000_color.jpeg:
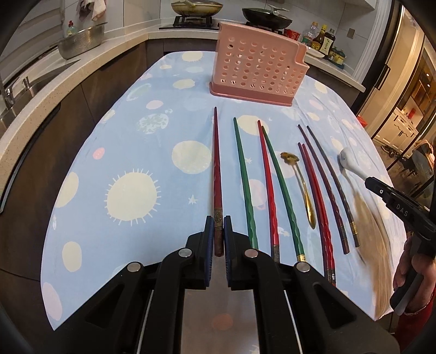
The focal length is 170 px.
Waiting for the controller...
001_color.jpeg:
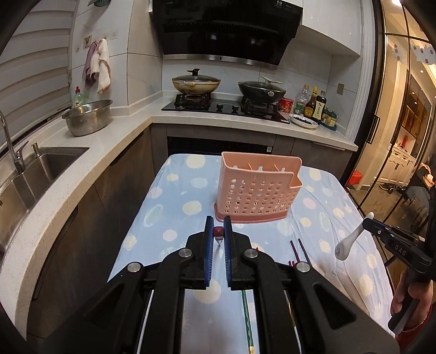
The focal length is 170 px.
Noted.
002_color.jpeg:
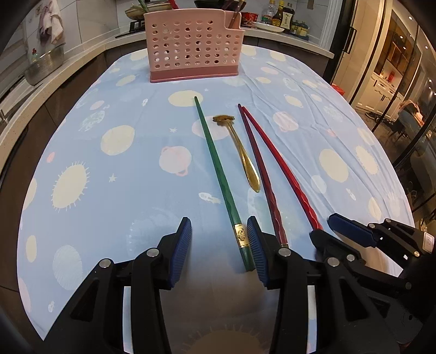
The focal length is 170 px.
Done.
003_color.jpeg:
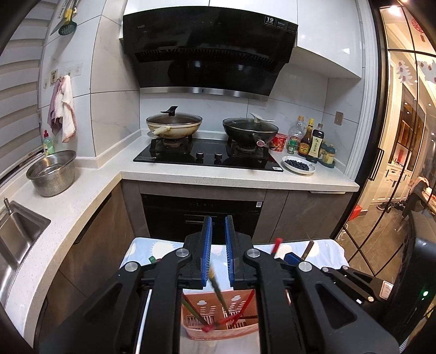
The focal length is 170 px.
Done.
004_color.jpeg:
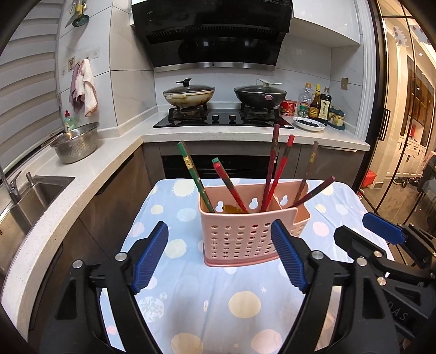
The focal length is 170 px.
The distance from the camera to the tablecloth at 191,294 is twenty-three centimetres.
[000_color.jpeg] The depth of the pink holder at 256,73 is twenty-six centimetres.
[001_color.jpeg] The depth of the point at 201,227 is thirty-five centimetres.
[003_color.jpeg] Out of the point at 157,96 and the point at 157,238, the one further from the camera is the point at 157,96.
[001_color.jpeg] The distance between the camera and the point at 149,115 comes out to seventy-eight centimetres.
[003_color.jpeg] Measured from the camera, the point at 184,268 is seven centimetres away.
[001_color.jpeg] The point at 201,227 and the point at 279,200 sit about eighteen centimetres from each other.
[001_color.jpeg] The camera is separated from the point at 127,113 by seventy-seven centimetres.
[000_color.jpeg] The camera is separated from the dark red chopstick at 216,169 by twenty centimetres.
